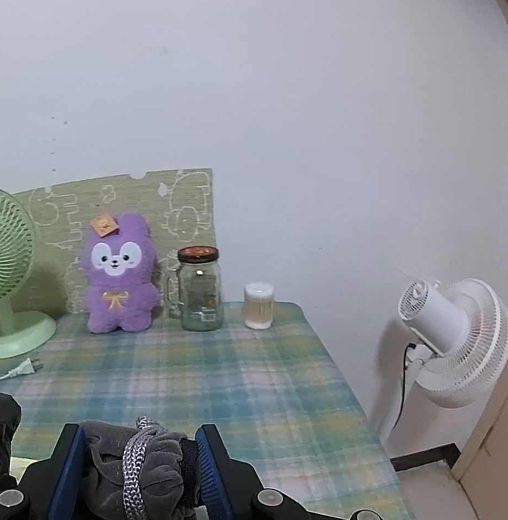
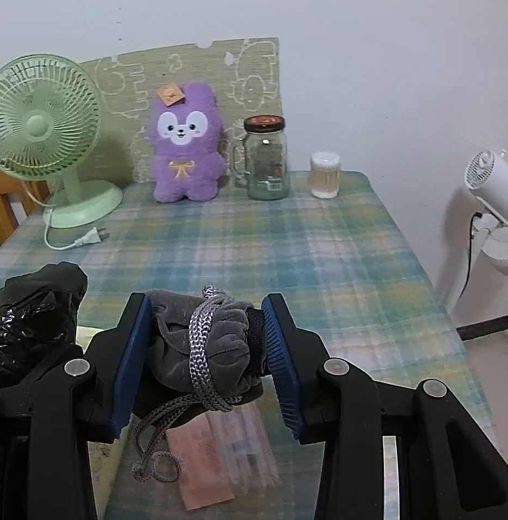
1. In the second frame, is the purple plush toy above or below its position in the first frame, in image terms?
above
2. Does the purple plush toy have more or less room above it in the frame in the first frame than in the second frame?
more
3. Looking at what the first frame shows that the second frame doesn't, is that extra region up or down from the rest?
up
